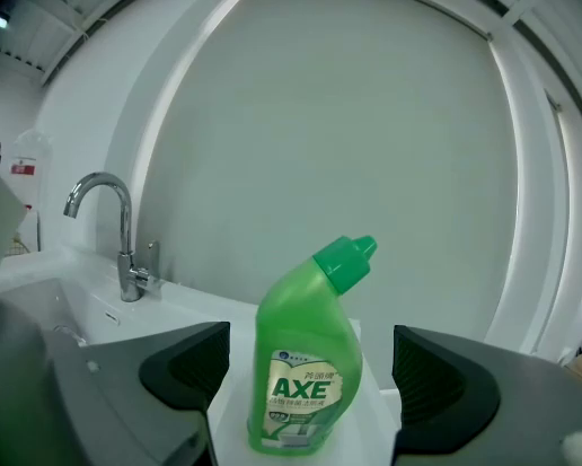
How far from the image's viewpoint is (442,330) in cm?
41.5

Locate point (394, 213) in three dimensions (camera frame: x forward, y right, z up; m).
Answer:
(0.421, 0.284, 0.057)

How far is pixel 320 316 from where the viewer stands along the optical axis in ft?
0.291

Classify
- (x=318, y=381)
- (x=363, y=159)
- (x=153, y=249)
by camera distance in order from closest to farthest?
(x=318, y=381) → (x=153, y=249) → (x=363, y=159)

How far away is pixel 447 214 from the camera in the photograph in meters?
0.401

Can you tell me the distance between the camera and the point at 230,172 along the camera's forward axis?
0.464 m

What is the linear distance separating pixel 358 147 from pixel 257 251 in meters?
0.398

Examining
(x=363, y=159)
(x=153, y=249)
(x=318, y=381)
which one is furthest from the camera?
(x=363, y=159)

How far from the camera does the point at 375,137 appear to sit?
16.37 inches

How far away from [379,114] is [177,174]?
0.637m

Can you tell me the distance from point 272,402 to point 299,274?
97 millimetres

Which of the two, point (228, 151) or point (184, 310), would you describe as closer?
point (184, 310)

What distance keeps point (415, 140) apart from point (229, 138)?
550 millimetres

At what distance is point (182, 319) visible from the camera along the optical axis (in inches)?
11.35

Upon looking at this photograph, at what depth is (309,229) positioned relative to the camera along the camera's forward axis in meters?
0.448

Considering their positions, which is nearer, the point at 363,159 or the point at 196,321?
the point at 196,321

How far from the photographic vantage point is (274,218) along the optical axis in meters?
0.456

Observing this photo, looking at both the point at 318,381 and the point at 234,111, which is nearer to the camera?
the point at 318,381

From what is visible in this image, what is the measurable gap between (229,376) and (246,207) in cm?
38.6

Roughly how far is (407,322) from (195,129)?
0.917m

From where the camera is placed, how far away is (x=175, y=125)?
482 millimetres

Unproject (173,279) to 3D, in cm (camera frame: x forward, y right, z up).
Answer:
(49.5, -38.9, -14.5)

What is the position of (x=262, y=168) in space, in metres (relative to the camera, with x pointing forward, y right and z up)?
(0.454, -0.080, 0.176)
